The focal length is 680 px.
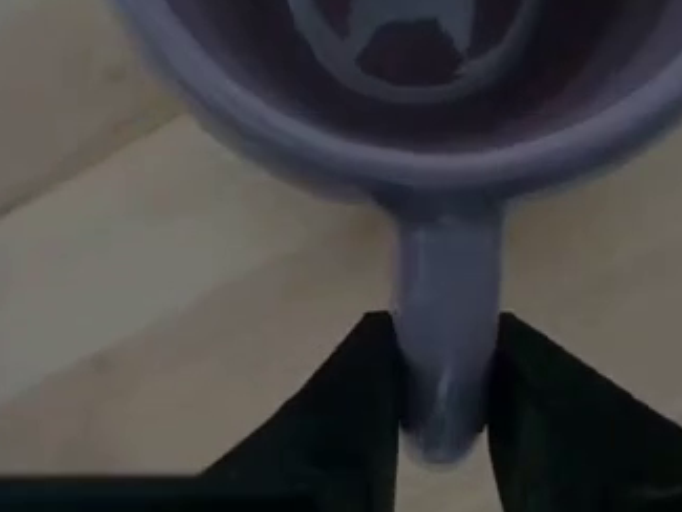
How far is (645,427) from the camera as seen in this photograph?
0.218ft

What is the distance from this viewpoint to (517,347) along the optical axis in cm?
8.8

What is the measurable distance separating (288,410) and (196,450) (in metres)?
0.147

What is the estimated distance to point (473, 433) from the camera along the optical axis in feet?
0.309

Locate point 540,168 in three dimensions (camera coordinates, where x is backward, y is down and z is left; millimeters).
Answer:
(-75, -10, -23)

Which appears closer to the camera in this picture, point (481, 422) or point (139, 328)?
point (481, 422)

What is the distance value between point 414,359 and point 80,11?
0.143 m

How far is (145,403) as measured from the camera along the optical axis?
0.207 m

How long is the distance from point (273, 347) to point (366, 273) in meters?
0.035

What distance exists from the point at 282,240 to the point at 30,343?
0.082 metres

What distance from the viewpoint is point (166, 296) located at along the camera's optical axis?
0.198 m

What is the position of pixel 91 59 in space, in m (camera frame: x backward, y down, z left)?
(-0.184, -0.053, 0.067)

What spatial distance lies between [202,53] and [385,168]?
0.078ft

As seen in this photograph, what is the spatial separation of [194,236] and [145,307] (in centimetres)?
2.6

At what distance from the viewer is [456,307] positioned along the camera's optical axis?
0.090 meters

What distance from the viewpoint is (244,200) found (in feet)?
0.621

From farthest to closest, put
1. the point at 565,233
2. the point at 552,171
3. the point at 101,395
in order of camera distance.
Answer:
1. the point at 101,395
2. the point at 565,233
3. the point at 552,171

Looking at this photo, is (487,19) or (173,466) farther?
(173,466)

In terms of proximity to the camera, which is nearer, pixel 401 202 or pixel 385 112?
pixel 401 202

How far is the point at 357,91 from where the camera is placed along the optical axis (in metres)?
0.159

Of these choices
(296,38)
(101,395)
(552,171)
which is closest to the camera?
(552,171)

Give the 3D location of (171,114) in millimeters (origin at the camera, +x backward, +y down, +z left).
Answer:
(-185, -38, 46)

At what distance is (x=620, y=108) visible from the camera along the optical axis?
73mm
